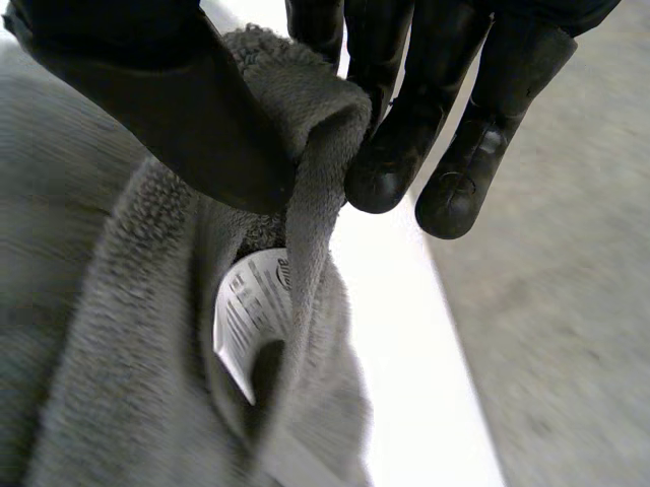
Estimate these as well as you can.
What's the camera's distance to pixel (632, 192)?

about 20.9 inches

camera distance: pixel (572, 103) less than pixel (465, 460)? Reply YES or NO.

NO

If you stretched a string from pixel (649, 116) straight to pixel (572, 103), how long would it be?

about 3.7 inches

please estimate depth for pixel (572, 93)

about 23.2 inches

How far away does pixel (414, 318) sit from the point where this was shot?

about 20.5 inches

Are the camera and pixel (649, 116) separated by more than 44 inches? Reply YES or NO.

NO

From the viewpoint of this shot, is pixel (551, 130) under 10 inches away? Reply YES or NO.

NO

